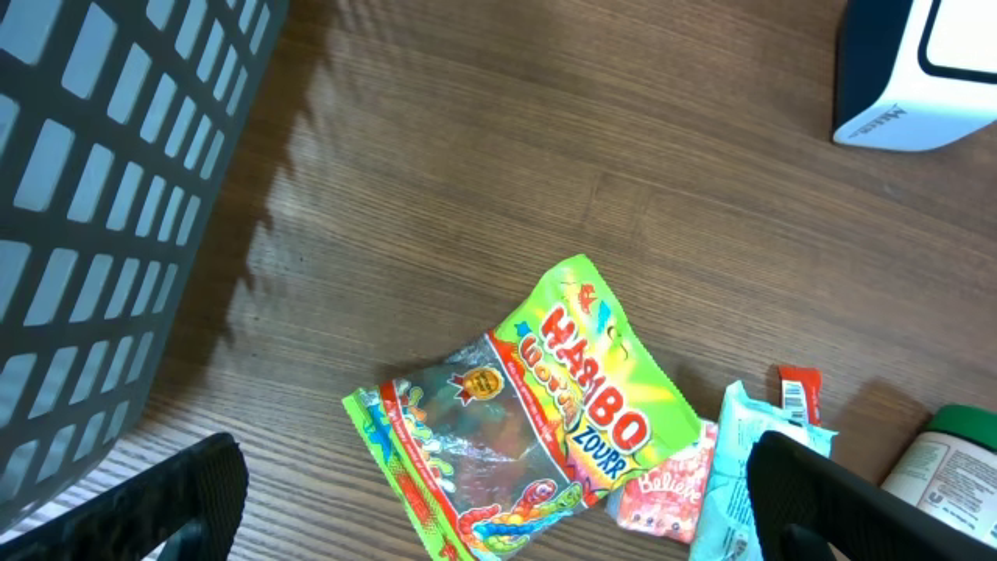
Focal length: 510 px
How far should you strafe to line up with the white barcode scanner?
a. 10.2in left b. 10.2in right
b.
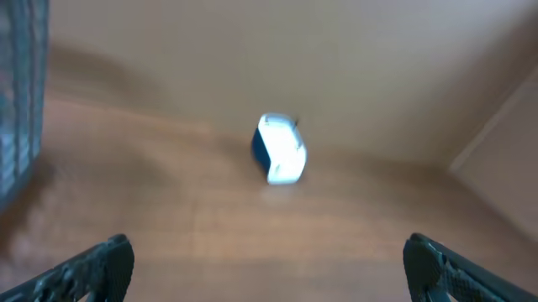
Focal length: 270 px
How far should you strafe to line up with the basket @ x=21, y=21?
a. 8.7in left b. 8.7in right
a.
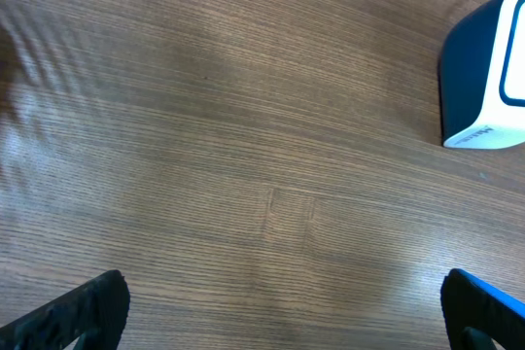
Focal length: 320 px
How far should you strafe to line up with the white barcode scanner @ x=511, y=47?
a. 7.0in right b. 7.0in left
a.
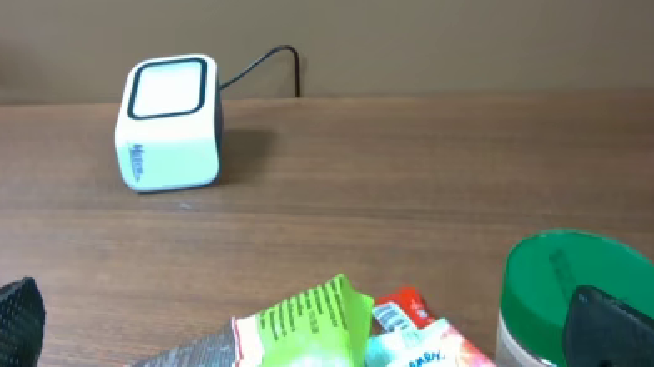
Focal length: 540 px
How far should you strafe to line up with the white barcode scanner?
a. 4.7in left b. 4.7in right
a.
